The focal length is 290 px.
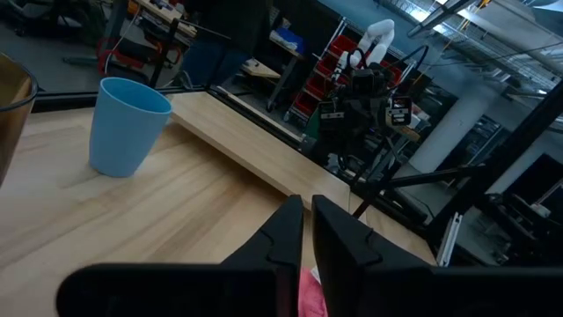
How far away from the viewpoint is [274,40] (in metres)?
4.339

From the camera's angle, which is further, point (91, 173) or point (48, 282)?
point (91, 173)

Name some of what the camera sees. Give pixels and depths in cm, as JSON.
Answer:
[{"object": "blue cup", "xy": [127, 125], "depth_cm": 30.6}]

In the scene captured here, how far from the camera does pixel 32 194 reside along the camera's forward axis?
26.8 cm

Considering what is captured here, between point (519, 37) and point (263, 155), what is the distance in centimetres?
462.9

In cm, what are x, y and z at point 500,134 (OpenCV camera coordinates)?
(330.5, -40.8, 428.2)

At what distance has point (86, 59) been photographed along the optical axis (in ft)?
9.035

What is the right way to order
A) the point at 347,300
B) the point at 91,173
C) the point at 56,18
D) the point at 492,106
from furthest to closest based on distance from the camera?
the point at 492,106 > the point at 56,18 > the point at 91,173 > the point at 347,300

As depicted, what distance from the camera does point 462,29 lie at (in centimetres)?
414.8

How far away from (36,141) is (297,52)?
440.5 cm

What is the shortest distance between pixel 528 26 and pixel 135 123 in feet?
16.090

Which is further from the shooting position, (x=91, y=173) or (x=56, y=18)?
(x=56, y=18)

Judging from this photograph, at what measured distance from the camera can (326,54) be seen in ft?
14.035

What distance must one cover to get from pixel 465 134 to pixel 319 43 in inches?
105.79

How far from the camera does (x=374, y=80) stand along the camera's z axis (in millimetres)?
572

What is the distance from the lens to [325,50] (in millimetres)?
4319

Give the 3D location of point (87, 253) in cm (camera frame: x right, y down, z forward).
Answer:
(-17.3, 8.1, 24.9)

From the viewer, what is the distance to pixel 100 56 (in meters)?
2.685
